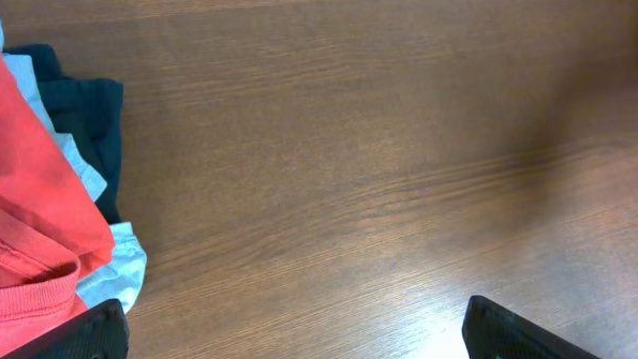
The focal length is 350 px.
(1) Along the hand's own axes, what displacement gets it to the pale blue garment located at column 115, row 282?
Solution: left 14.0 centimetres, then down 10.6 centimetres, then forward 13.7 centimetres
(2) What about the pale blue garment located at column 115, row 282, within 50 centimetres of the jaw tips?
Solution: yes
